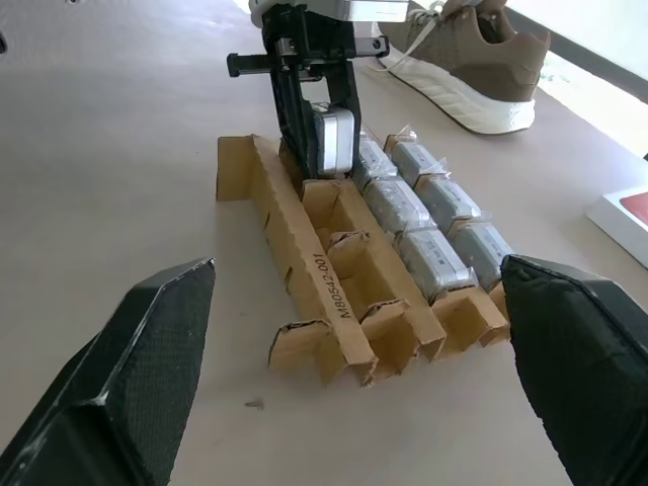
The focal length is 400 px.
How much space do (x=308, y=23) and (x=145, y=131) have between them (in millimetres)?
162

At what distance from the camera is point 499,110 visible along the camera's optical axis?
41.3cm

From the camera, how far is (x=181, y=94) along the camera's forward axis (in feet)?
1.20

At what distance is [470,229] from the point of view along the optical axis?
10.07 inches

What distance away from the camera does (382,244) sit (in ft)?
0.80

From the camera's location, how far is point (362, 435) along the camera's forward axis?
191 mm

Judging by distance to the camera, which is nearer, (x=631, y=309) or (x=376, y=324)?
(x=631, y=309)

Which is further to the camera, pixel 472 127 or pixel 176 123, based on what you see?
pixel 472 127

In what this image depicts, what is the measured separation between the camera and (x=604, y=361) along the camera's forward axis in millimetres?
63

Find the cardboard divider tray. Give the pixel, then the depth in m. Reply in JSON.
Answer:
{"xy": [305, 258], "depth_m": 0.217}

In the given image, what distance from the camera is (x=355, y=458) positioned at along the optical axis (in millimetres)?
183

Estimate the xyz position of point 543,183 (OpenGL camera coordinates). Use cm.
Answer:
(22.2, 5.4, -40.3)

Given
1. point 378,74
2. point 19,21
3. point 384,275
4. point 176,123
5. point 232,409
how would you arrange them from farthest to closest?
1. point 378,74
2. point 19,21
3. point 176,123
4. point 384,275
5. point 232,409

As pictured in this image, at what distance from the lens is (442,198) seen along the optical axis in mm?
273

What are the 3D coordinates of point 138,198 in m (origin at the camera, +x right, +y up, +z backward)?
(-0.121, 0.026, -0.265)

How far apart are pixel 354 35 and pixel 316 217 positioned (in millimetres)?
112

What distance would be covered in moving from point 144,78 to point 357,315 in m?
0.30

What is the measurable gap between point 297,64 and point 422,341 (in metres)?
0.17
